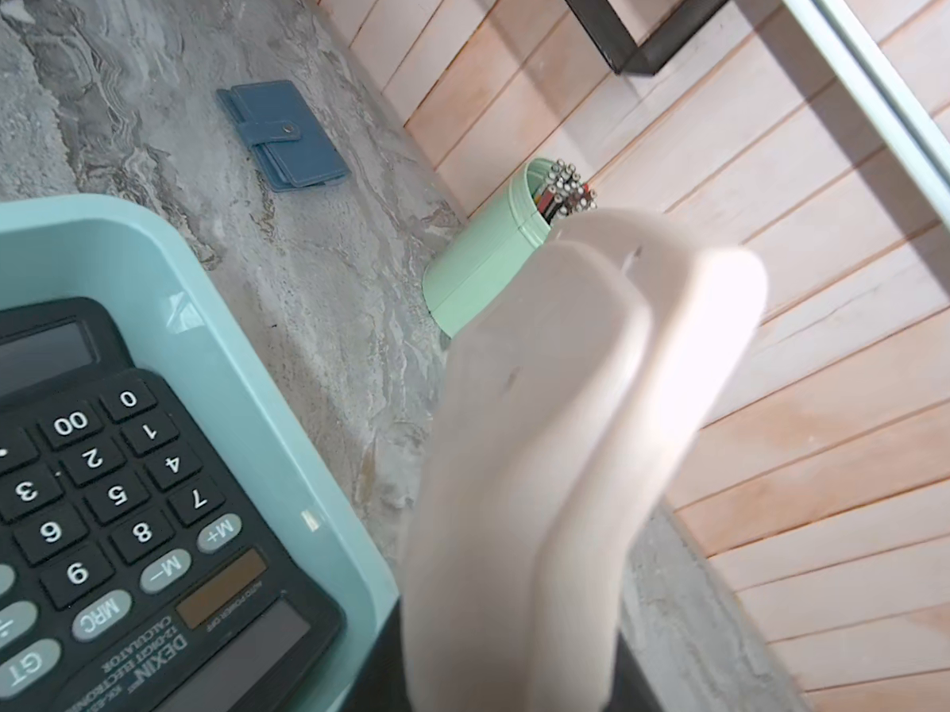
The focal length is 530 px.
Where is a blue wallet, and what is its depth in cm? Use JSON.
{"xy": [299, 159], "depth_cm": 48.9}
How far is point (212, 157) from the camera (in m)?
0.45
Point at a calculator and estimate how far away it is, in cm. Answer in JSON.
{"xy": [50, 620], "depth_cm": 17.6}
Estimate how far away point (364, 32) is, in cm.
68.3
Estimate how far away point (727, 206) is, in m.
0.54
